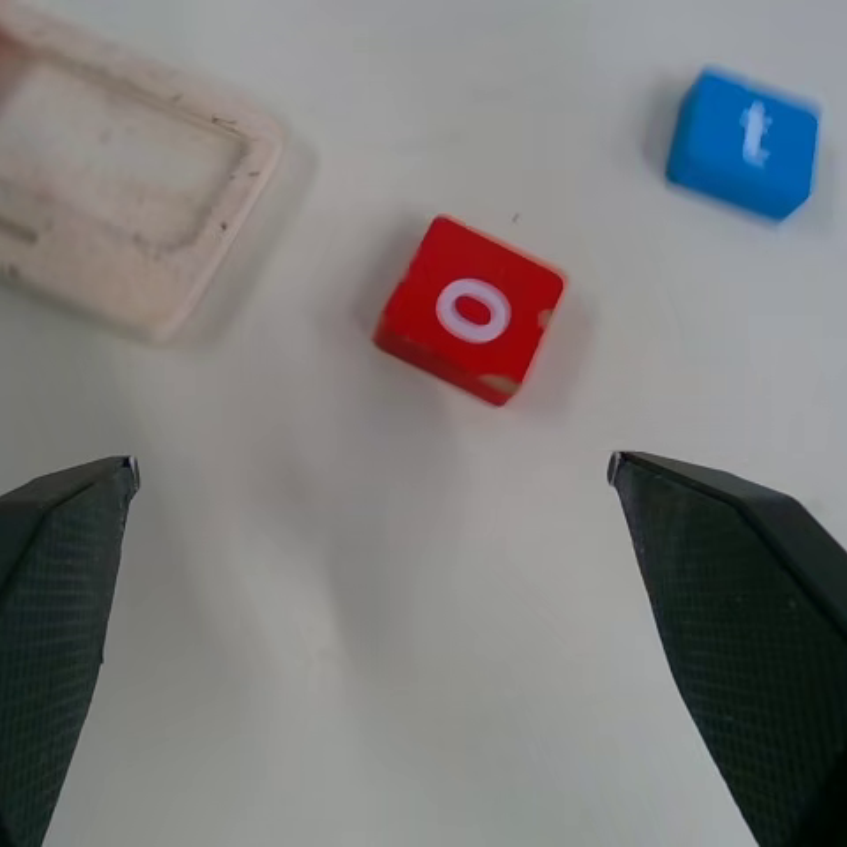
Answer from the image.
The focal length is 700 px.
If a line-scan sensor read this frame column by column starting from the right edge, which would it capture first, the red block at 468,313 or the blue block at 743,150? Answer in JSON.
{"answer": "the blue block"}
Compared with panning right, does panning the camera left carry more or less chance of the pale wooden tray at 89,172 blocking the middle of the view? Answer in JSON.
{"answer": "more"}
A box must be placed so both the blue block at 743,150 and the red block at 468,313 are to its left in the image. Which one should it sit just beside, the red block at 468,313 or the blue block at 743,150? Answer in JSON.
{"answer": "the blue block"}
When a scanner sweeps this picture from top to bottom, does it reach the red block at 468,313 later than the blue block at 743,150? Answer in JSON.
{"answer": "yes"}
